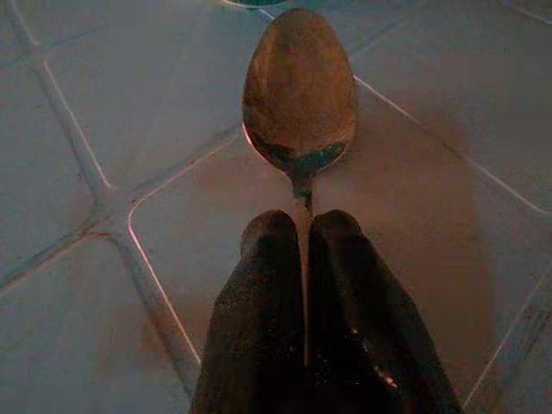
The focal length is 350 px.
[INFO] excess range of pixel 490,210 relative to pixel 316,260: 3.5 cm
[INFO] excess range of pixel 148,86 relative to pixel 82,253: 3.9 cm
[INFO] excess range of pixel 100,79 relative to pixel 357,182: 3.3 cm
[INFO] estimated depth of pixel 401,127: 13.4 cm
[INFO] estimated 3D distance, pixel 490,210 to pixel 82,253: 13.3 cm
